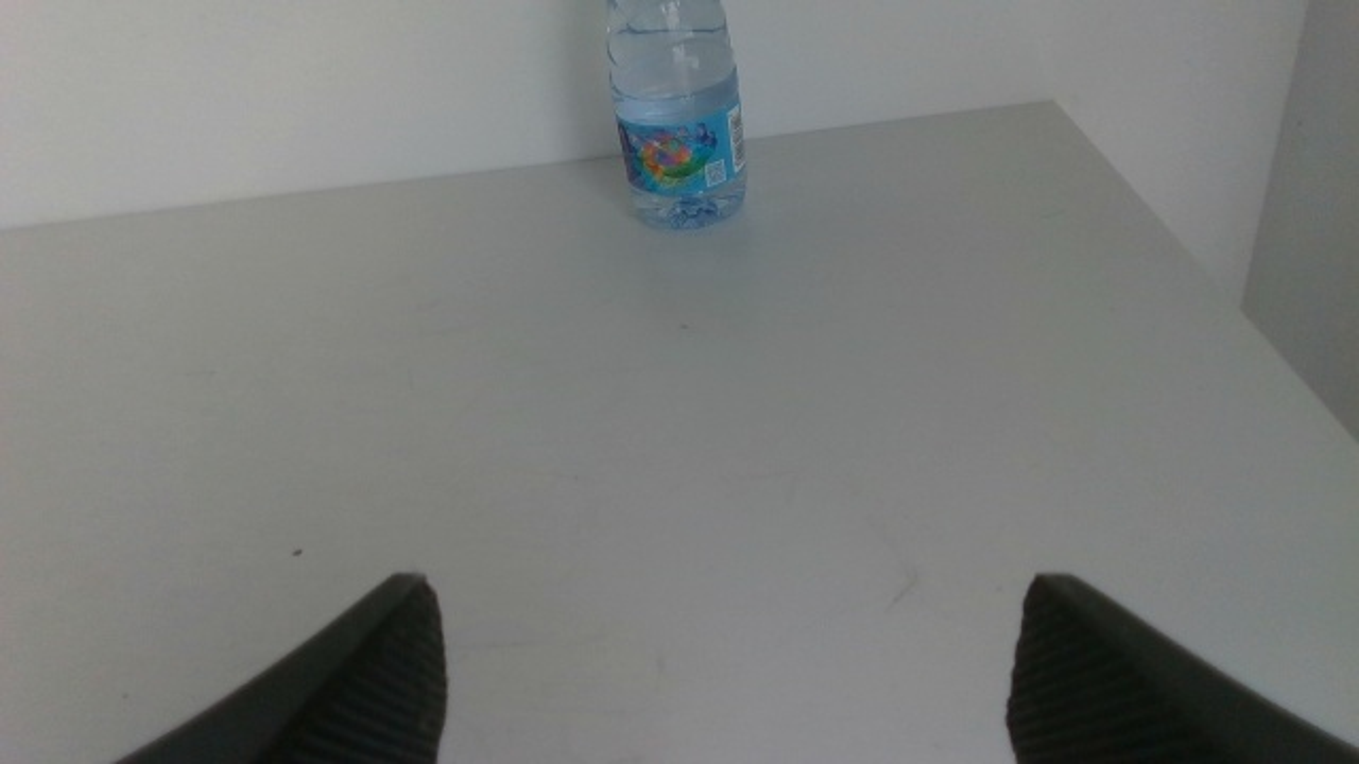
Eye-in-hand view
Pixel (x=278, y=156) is 2.4 centimeters above the tabletop.
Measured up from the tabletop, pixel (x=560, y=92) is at 4.3 centimeters.
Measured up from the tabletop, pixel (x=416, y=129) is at 3.1 centimeters.
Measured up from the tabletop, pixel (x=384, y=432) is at 0.0 centimeters.
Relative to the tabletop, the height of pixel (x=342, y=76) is 6.9 centimeters.
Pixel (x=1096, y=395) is 0.0 centimeters above the tabletop.
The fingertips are 14.1 centimeters off the tabletop.
